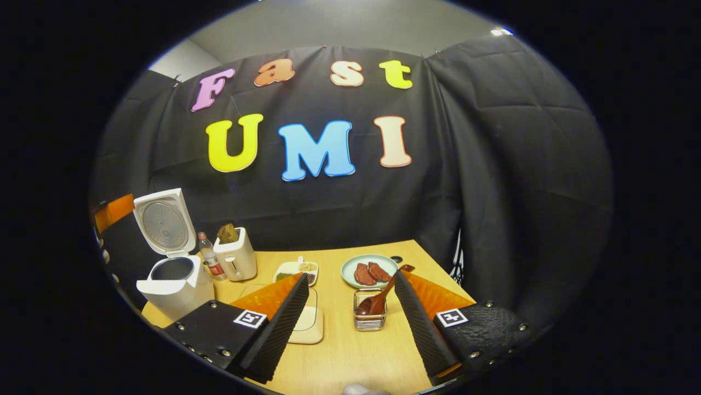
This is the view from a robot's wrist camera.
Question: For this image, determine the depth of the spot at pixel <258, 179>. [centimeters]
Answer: 74.7 centimeters.

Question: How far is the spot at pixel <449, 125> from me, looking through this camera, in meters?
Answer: 0.794 meters.

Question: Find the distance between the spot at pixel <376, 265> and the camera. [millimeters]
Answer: 584 millimeters.

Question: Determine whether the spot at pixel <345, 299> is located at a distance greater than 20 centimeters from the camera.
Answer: Yes.

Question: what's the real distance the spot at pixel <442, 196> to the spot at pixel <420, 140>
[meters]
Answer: 0.352 meters.

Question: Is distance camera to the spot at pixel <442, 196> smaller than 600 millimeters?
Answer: No.

